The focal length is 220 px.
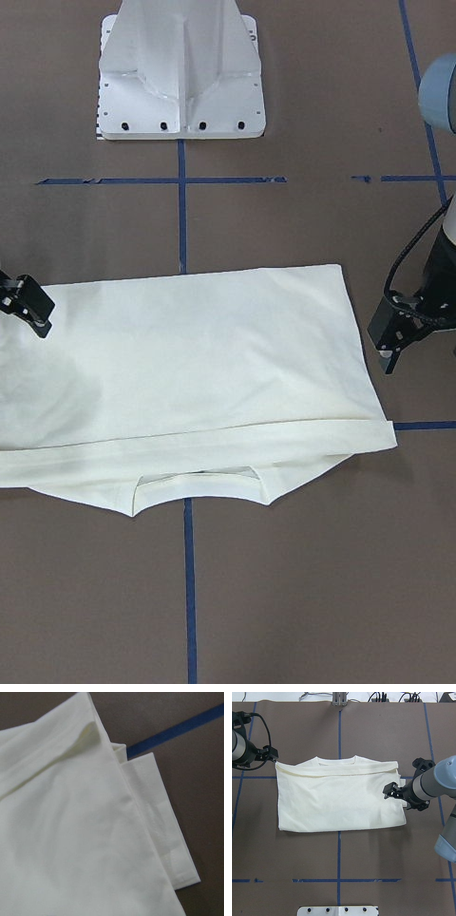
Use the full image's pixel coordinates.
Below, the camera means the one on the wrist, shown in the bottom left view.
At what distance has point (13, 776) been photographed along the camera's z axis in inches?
8.56

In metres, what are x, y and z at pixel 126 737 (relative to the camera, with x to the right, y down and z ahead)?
(0.014, -0.062, 0.200)

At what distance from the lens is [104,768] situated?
0.644 feet

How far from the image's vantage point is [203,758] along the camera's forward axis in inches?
7.26

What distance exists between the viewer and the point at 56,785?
0.681ft

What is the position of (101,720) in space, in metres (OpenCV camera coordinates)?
(-0.010, -0.080, 0.206)

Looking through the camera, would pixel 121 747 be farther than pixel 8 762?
No

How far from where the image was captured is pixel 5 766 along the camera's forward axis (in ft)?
0.729

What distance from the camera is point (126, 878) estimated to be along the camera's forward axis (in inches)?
7.48

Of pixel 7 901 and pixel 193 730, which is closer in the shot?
pixel 193 730

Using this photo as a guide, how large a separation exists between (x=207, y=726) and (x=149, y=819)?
9.2 centimetres

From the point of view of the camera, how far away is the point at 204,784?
0.602 ft

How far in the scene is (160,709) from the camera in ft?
0.636

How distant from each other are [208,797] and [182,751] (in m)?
0.046

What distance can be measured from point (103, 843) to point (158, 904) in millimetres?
68

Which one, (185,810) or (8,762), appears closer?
(185,810)

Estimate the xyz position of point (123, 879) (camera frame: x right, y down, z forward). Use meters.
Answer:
(0.010, 0.066, 0.191)

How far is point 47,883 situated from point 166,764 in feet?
0.516

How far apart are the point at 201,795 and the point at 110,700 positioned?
0.121 metres

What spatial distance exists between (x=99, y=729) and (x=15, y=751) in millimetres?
93

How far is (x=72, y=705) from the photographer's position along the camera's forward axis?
20.3 cm
